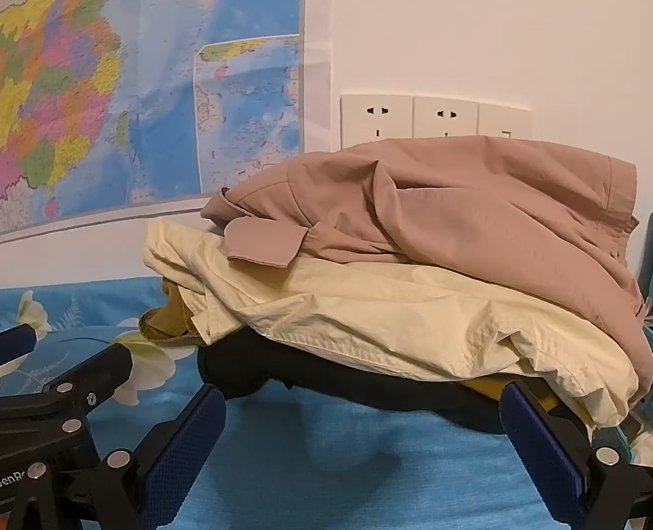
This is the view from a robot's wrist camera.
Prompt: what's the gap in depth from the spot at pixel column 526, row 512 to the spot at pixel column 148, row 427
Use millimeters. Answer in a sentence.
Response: Along the optical axis, the spot at pixel column 148, row 427 is offset behind the spot at pixel column 526, row 512 by 105 mm.

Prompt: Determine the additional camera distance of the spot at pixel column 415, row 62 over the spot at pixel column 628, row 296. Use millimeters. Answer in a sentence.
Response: The difference in camera distance, the spot at pixel column 415, row 62 minus the spot at pixel column 628, row 296, is 101 mm.

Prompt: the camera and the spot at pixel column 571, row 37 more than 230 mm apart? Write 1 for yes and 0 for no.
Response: 1

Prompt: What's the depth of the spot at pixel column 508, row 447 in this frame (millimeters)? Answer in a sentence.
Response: Along the camera's viewing axis, the spot at pixel column 508, row 447 is 244 mm out.

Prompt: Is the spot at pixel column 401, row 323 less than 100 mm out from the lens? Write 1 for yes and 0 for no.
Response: 0

